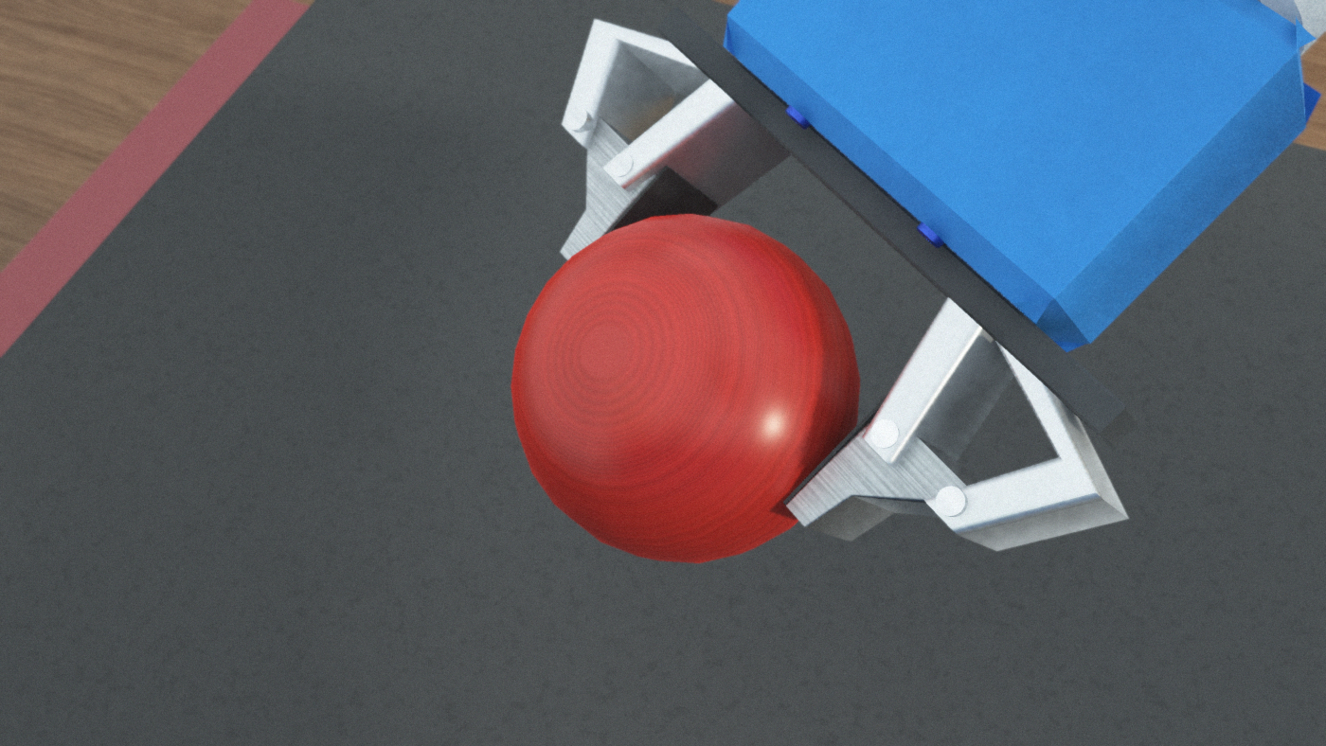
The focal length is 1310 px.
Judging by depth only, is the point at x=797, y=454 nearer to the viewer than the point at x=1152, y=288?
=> yes
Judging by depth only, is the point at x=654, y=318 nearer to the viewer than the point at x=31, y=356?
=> yes
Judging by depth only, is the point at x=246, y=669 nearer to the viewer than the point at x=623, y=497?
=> no
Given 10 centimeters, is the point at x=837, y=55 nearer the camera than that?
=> no
